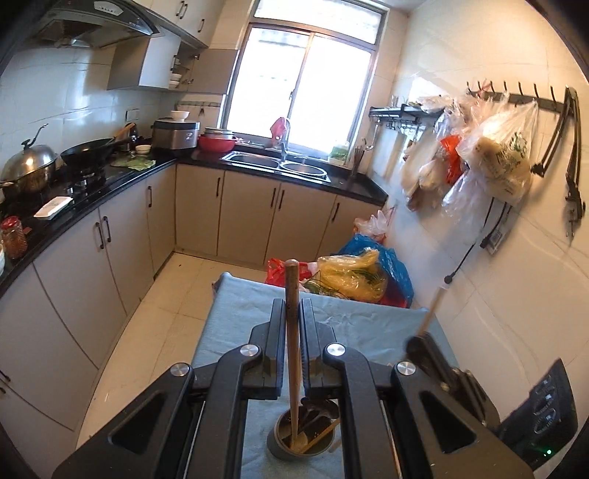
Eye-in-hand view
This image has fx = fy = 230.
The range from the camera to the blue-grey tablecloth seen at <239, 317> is 0.49 m.
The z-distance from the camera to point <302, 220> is 1.53 m.
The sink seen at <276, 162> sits 1.59 m from the camera.
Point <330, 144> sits 1.85 m from the camera.
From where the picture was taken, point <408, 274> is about 1.03 m away.
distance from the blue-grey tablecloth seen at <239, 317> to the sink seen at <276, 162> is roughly 1.35 m
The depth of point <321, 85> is 1.57 m.
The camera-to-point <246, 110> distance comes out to 1.72 m.
